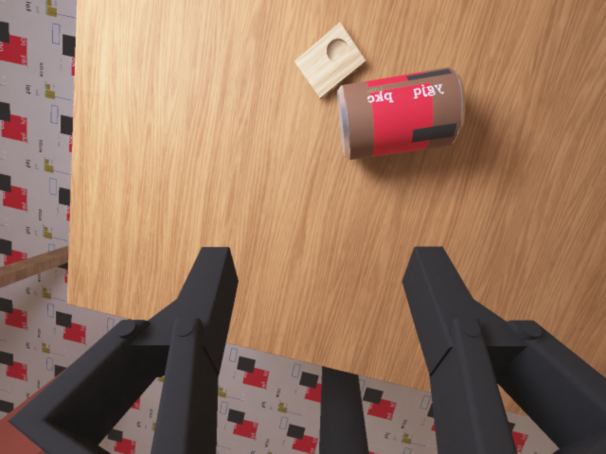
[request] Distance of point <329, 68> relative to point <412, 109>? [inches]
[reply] 4
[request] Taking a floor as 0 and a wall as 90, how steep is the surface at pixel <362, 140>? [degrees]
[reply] 34
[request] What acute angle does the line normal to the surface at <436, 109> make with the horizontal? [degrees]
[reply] 85
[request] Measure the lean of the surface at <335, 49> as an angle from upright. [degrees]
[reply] 90
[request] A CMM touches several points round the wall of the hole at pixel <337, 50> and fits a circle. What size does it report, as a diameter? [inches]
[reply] 1
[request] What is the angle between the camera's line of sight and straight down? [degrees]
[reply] 13
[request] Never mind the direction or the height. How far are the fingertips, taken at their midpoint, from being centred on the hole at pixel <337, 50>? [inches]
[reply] 6
